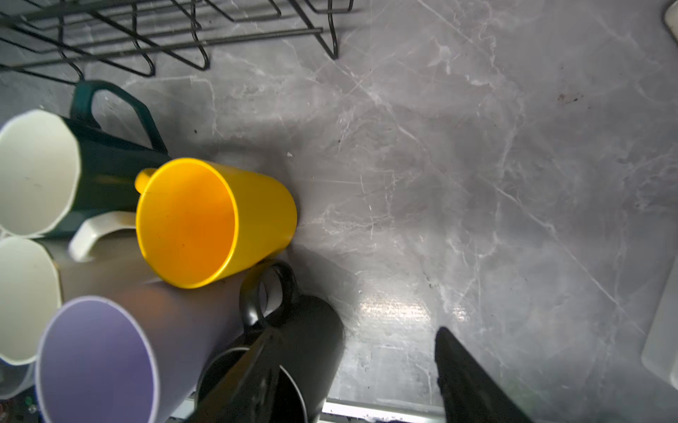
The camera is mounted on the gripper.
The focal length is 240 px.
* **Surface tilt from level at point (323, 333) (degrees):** 88
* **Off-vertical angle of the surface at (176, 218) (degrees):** 1
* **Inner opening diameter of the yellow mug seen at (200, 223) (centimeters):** 7.5
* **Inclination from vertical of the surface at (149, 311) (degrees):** 5
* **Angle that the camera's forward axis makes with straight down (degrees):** 14
